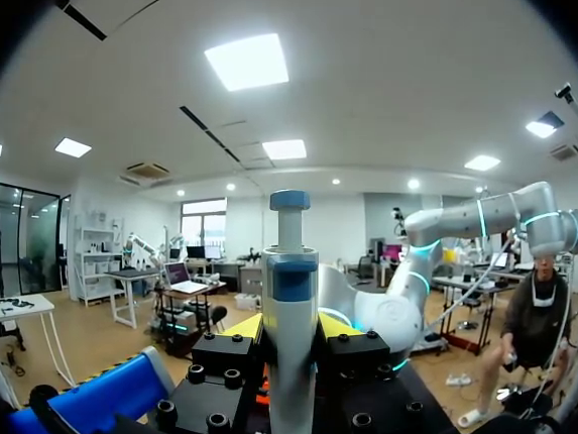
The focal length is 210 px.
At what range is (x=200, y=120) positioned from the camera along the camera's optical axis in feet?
7.313

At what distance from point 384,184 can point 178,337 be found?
4.927 meters

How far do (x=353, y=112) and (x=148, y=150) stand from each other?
293.2 cm

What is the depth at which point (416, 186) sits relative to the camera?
4.607 metres

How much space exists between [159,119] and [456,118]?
3.556 metres

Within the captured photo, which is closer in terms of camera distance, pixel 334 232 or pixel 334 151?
pixel 334 151

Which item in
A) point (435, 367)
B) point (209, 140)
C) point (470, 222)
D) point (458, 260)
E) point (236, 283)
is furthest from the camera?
point (236, 283)

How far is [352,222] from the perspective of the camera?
17.413ft

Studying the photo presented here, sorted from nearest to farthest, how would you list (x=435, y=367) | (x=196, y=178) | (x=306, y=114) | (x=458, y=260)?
(x=435, y=367)
(x=306, y=114)
(x=458, y=260)
(x=196, y=178)

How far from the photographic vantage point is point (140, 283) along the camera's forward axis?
3735mm

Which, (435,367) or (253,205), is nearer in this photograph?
(435,367)

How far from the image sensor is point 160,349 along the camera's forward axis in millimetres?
1700

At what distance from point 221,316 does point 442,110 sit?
3.271m

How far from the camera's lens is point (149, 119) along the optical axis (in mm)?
1940

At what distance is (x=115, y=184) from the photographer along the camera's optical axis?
3629 mm

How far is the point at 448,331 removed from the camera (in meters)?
1.785

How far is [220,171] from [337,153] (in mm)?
2241

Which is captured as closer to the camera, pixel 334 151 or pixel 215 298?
pixel 334 151

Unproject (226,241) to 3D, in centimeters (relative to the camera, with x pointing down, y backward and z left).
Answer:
(65.1, -557.7, 168.3)

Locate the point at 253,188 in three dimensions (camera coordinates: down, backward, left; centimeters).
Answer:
(-68.0, -496.7, 82.4)

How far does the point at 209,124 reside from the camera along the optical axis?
2.341 metres

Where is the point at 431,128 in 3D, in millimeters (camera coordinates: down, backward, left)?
(-1225, -2225, -1877)

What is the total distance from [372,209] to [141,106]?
5.328 meters
